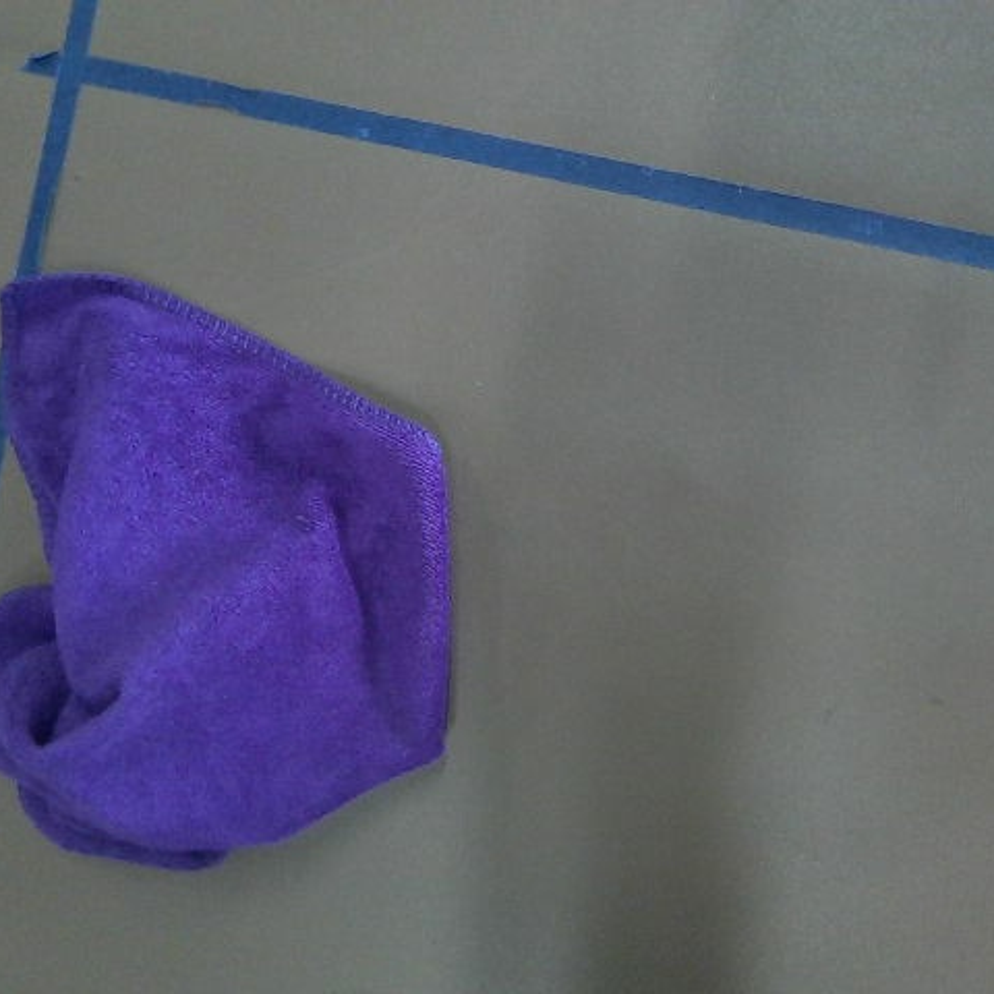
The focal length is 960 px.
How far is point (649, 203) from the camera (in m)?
0.31
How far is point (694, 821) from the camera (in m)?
0.32
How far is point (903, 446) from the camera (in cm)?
30.0
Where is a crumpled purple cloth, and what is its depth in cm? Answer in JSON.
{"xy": [214, 620], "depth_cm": 28.2}
